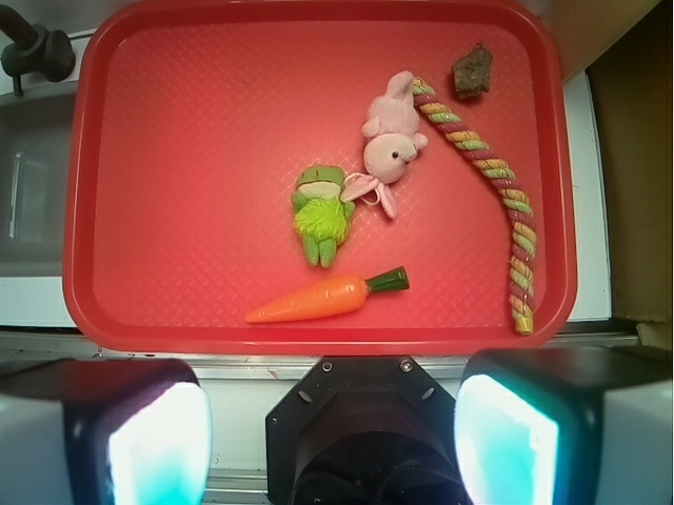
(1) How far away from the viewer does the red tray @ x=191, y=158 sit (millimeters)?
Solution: 289mm.
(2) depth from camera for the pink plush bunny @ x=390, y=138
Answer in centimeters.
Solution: 26.0cm.
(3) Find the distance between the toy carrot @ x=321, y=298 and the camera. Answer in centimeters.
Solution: 25.9cm.
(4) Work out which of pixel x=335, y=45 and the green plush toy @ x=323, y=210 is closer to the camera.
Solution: The green plush toy @ x=323, y=210.
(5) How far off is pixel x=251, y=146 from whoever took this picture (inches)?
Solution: 11.3in.
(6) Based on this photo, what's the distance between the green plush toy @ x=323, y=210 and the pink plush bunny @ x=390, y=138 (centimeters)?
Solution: 7.5cm.
